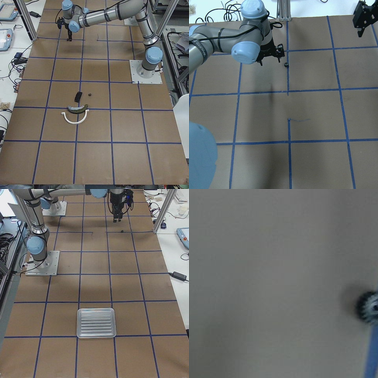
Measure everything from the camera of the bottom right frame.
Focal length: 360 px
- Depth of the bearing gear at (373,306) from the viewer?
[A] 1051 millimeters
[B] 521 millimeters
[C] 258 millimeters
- [C] 258 millimeters
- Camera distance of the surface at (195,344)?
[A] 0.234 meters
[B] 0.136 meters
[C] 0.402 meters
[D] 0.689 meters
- [A] 0.234 meters
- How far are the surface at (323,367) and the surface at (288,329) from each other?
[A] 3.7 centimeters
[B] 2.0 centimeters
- [A] 3.7 centimeters
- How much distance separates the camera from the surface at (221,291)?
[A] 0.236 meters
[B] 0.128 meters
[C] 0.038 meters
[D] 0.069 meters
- [A] 0.236 meters
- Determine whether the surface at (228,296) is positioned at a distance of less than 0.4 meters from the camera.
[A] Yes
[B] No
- [A] Yes
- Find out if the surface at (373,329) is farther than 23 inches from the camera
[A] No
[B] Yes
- [A] No
